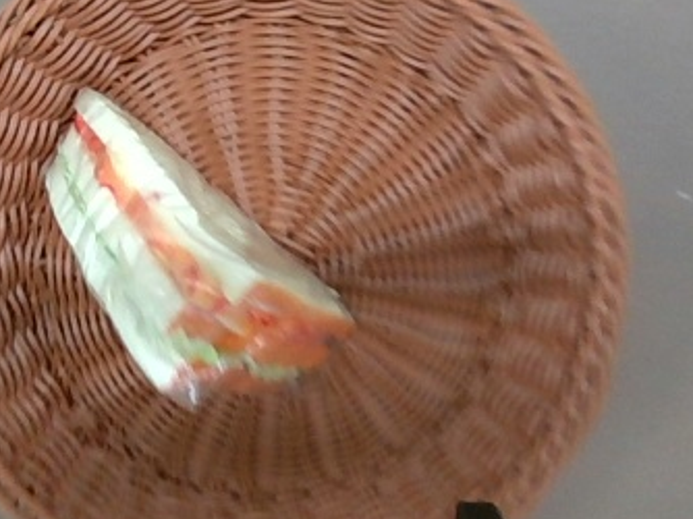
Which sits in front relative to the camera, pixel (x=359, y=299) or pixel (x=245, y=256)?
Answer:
pixel (x=245, y=256)
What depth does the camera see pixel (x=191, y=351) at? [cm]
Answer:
around 25.0 cm
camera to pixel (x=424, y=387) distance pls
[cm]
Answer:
around 37.6 cm
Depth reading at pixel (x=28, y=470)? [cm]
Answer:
around 33.8 cm
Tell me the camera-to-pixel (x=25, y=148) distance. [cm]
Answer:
around 33.7 cm
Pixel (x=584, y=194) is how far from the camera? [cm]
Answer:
around 32.5 cm
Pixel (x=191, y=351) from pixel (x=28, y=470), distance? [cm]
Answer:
around 14.0 cm
